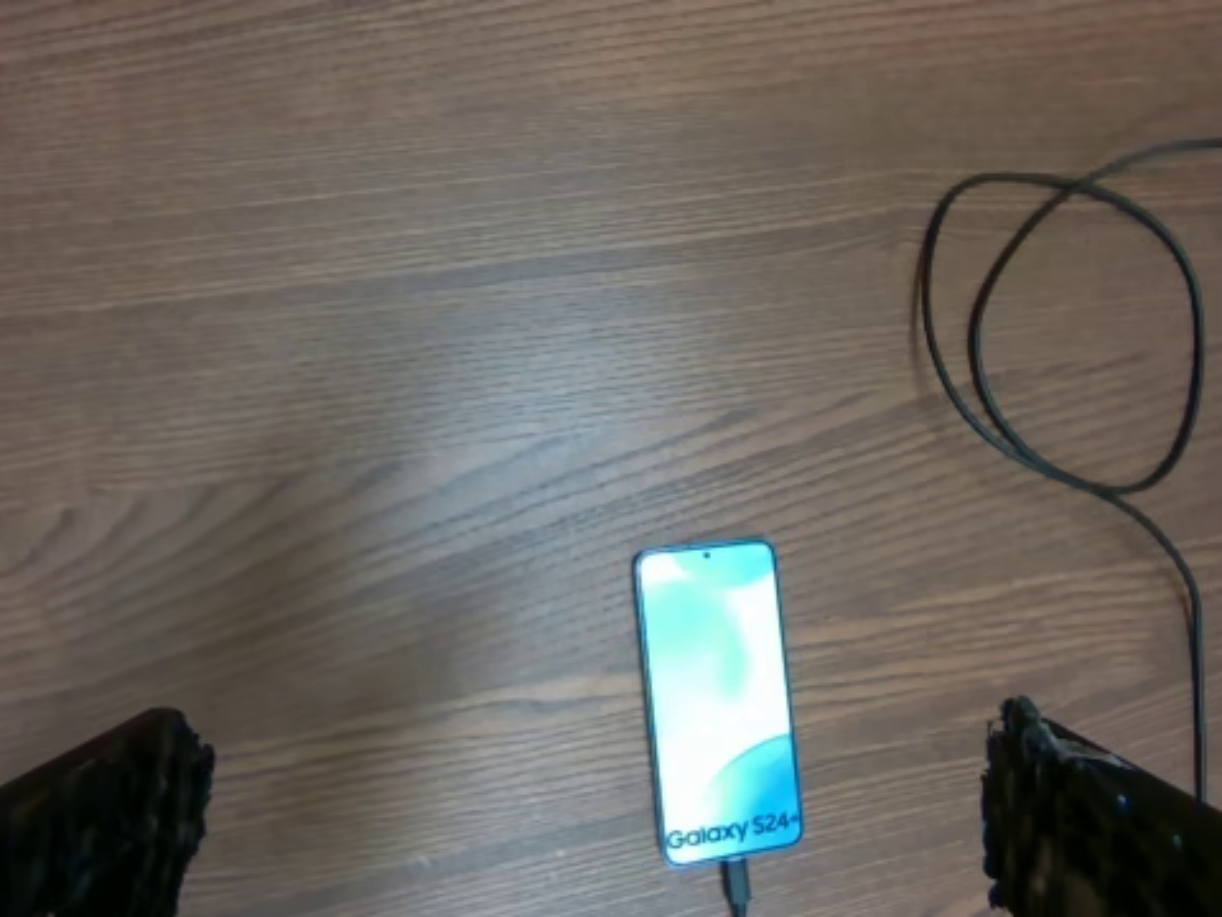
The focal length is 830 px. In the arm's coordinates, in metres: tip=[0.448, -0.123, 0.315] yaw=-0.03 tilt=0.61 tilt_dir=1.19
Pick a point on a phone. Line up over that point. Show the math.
Phone: pixel (706, 584)
Where the gripper would land: (446, 596)
Gap right in the image ≈ 0.130 m
Gap up in the image ≈ 0.007 m
Image right, in the arm's axes = (cos(yaw), sin(yaw)) = (cos(-0.03), sin(-0.03)) = (1.000, -0.030)
Image up, in the arm's axes = (-sin(yaw), cos(yaw)) = (0.030, 1.000)
Move = gap right × image right + gap up × image up = 0.130 × (1.000, -0.030) + 0.007 × (0.030, 1.000) = (0.130, 0.003) m
New position = tip + move = (0.448, -0.123) + (0.130, 0.003) = (0.578, -0.120) m
Length of the move = √(0.130² + 0.003²) = 0.130 m
Lined up before moving (within 0.02 m)? 0.130 ≥ 0.02, so no
